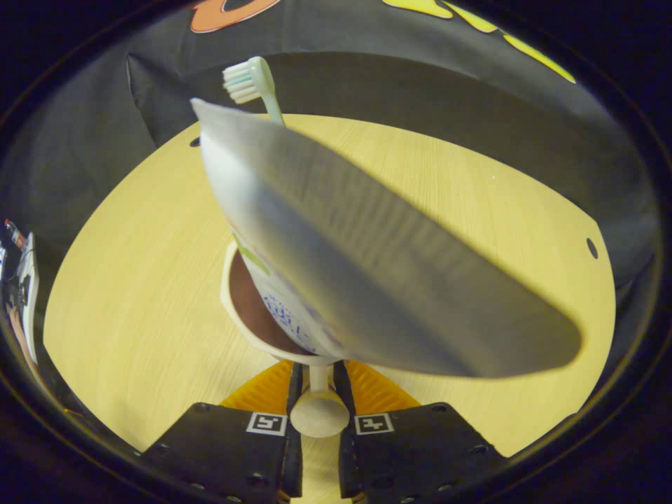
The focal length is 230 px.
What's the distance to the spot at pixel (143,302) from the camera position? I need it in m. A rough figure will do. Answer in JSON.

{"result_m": 0.17}

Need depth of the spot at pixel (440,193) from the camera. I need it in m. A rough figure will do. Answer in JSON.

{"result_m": 0.26}

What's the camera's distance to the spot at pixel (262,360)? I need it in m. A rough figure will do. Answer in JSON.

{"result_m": 0.15}

